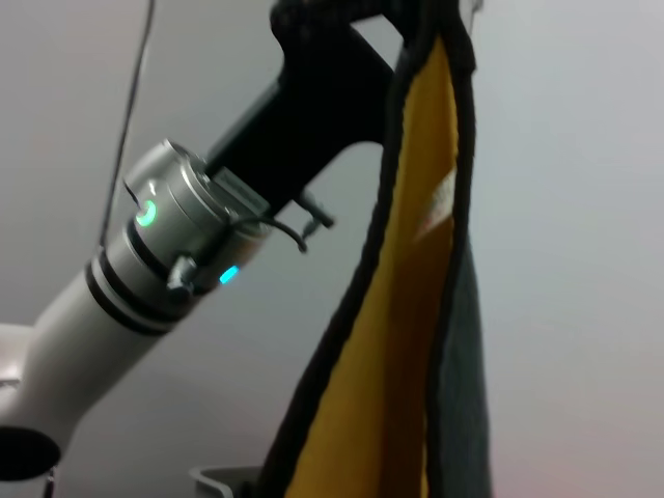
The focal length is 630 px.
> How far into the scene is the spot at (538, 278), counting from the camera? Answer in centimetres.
67.5
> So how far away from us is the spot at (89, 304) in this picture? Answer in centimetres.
35.7
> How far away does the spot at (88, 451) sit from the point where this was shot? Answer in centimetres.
58.4
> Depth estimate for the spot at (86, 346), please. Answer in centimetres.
36.4
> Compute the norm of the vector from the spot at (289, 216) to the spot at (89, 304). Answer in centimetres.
34.9
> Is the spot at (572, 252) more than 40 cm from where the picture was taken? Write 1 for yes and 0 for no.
1
